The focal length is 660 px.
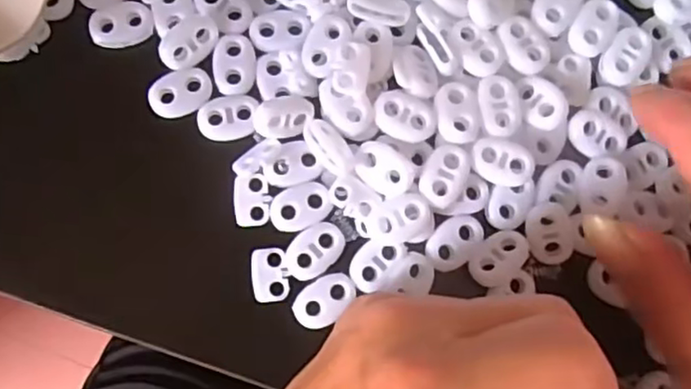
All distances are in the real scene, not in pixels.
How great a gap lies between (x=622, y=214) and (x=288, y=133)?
0.399 feet

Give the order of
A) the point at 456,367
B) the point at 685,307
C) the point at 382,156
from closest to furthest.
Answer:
the point at 456,367, the point at 685,307, the point at 382,156

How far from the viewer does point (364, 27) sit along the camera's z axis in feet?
0.773

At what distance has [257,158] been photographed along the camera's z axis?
0.743 feet

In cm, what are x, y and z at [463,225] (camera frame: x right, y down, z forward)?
(4.2, 1.1, 23.7)

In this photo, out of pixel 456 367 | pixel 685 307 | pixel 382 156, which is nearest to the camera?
pixel 456 367

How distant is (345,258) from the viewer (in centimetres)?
23.1

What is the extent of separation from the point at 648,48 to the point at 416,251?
0.112 meters

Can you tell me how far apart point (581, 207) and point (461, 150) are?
0.160 ft

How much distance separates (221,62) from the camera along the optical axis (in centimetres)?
23.3

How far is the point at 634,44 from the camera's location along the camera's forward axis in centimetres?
24.5

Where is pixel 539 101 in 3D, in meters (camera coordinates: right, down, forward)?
(0.068, -0.033, 0.238)

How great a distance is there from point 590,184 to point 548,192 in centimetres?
1.5

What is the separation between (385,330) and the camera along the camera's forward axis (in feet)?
0.557

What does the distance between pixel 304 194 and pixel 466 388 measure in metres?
0.101

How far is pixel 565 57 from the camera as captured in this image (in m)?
0.247

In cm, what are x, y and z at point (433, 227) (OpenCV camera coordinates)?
(3.1, 1.2, 23.5)

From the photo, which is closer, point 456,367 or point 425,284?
point 456,367

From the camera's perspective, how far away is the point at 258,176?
0.755ft

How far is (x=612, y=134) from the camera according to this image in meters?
0.245

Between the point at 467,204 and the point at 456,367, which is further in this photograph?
the point at 467,204

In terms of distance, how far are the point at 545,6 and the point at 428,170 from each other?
0.245ft
